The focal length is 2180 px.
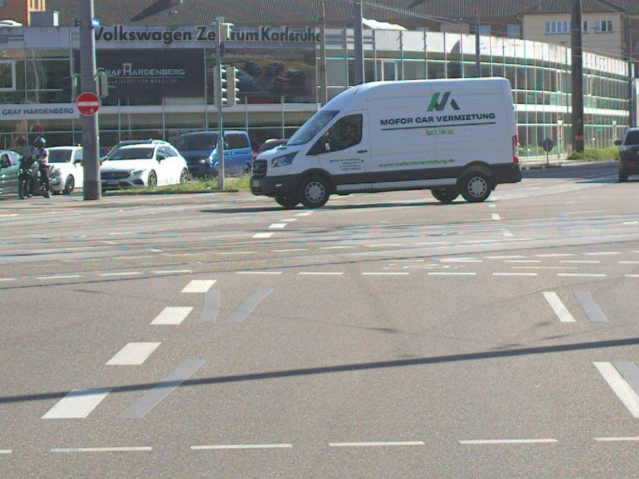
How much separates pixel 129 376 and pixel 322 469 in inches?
174

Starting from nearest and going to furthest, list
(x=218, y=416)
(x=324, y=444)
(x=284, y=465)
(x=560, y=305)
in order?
1. (x=284, y=465)
2. (x=324, y=444)
3. (x=218, y=416)
4. (x=560, y=305)

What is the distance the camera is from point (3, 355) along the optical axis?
16.0m

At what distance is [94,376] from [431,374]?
2.25 metres

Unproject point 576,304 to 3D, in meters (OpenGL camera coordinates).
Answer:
(2.32, -0.59, -19.66)

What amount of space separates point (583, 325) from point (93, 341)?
160 inches

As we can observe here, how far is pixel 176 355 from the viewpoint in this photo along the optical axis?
15.8m

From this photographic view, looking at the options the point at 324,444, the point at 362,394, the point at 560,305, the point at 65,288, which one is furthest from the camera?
the point at 65,288

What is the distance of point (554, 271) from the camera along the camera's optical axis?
928 inches

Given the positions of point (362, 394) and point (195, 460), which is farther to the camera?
point (362, 394)

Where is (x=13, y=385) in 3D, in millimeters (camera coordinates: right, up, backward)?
(-1969, -928, -14127)

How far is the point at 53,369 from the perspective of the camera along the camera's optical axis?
15.0m

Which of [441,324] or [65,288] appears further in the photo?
[65,288]

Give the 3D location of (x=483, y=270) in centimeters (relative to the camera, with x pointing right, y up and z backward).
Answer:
(179, -33, -2368)

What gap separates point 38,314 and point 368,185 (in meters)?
28.2

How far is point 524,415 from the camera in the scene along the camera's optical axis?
12.4m

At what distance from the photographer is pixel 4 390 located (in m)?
13.9

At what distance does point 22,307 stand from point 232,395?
6.40m

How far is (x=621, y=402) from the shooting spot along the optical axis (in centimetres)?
1296

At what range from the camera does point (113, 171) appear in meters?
55.3

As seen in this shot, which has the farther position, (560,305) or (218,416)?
(560,305)

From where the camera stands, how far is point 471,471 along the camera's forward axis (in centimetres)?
1046

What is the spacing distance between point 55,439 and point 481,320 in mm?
7449
